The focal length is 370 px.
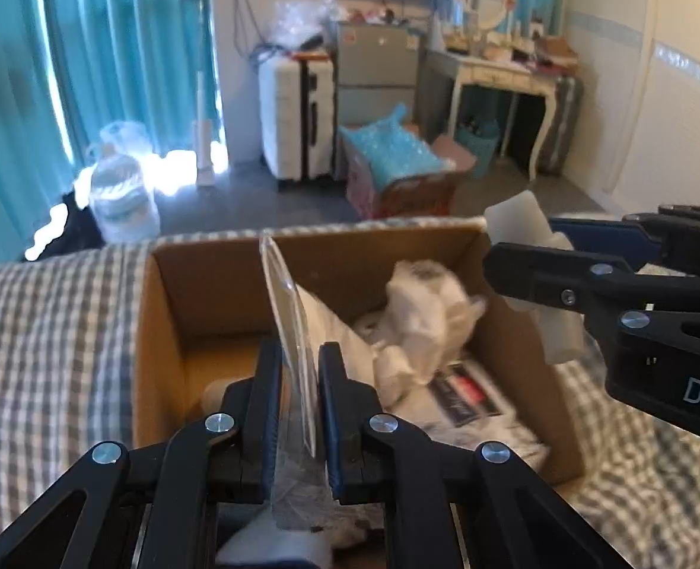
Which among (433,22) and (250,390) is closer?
(250,390)

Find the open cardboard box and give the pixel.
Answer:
(165, 337)

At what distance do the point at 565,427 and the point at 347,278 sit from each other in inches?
6.63

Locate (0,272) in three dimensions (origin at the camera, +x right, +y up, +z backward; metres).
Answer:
(-0.393, 0.007, -0.274)

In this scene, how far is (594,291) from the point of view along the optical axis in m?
0.08

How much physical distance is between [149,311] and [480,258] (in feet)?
0.69

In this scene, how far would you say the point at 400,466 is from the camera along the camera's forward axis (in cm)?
6.5

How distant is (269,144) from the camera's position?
1650 millimetres

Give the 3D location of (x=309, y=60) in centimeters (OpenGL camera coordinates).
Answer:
(-14.0, 91.0, -129.1)

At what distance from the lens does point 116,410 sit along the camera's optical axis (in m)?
0.21

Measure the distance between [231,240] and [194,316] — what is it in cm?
7.5

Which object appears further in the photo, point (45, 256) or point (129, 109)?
point (129, 109)

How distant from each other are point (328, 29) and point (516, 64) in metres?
1.03

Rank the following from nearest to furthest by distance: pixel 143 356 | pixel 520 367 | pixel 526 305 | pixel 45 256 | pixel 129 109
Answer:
pixel 526 305
pixel 143 356
pixel 520 367
pixel 45 256
pixel 129 109

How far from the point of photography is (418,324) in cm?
20.2

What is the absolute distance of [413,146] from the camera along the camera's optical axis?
51.41 inches

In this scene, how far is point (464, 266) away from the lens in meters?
0.26

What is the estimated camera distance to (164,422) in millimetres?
161
